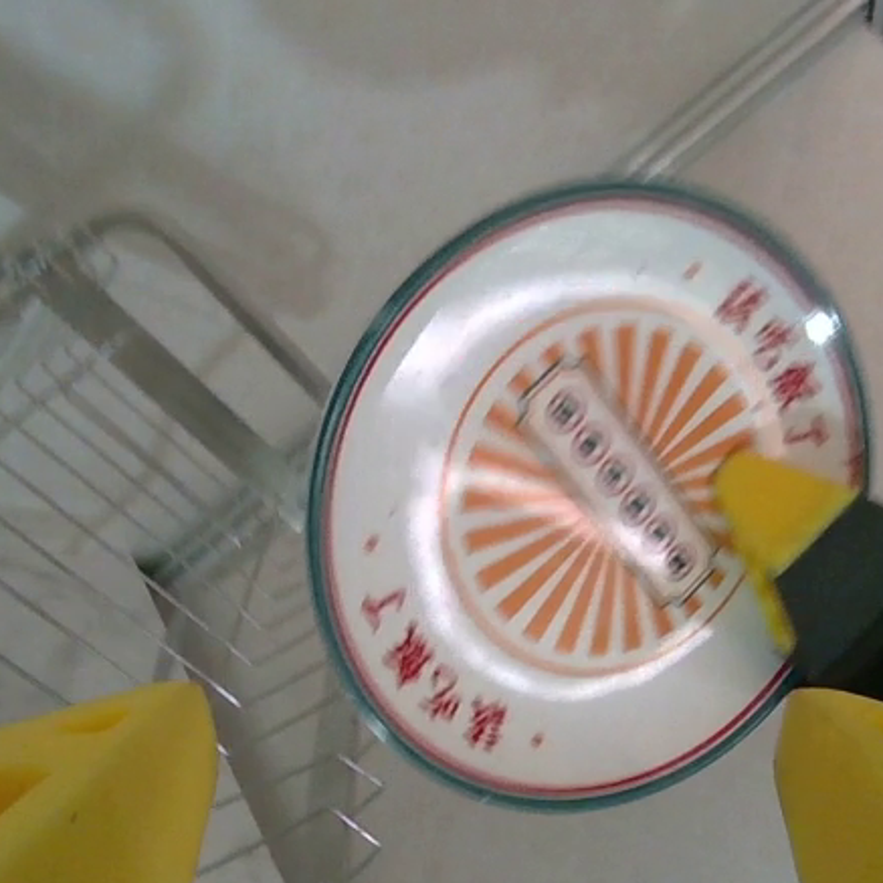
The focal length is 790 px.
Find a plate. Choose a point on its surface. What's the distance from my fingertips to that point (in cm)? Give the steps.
Where the fingertips would meet: at (496, 728), depth ≈ 9.5 cm
Plate: at (593, 496), depth ≈ 23.3 cm
Forward = object depth − fingertip depth = 23.3 − 9.5 = 13.8 cm
Right of the fingertips ≈ 3.0 cm
Down from the fingertips ≈ -2.5 cm
Total distance = √(forward² + right² + down²) = √(13.8² + 3.0² + (-2.5)²) = 14.3 cm
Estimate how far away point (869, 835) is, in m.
0.07
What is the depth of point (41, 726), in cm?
7.9
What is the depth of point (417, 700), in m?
0.22
